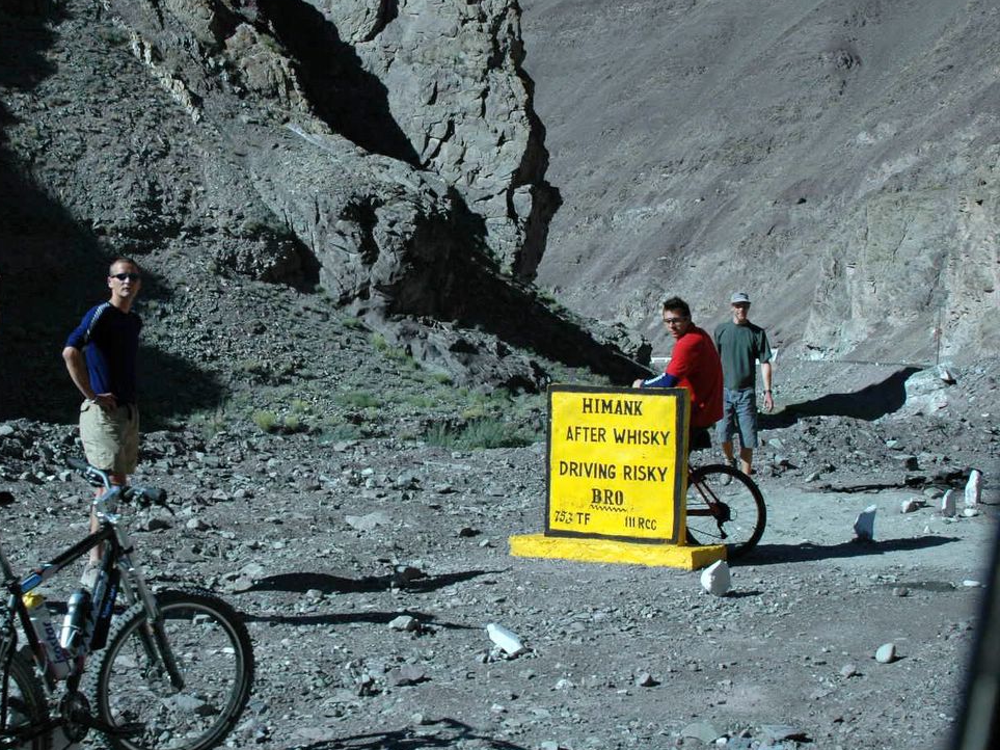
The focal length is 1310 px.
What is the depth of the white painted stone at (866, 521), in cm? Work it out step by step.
Edge pixels: (868, 506), (864, 542)
Real size ≈ 25.9 cm
Size in pixels = √((868 − 864)² + (542 − 506)²) = 36 px
Distance from the camera = focal length × real size ÷ size in pixels = 1310 × 25.9 ÷ 36 = 942.5 cm
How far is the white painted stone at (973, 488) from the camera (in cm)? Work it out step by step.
Edge pixels: (973, 469), (972, 507)
Real size ≈ 30.8 cm
Size in pixels = √((973 − 972)² + (507 − 469)²) = 38 px
Distance from the camera = focal length × real size ÷ size in pixels = 1310 × 30.8 ÷ 38 = 1061.8 cm
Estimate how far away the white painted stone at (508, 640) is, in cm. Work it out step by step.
Edge pixels: (487, 624), (522, 653)
Real size ≈ 23.1 cm
Size in pixels = √((522 − 487)² + (653 − 624)²) = 45 px
Distance from the camera = focal length × real size ÷ size in pixels = 1310 × 23.1 ÷ 45 = 672.5 cm
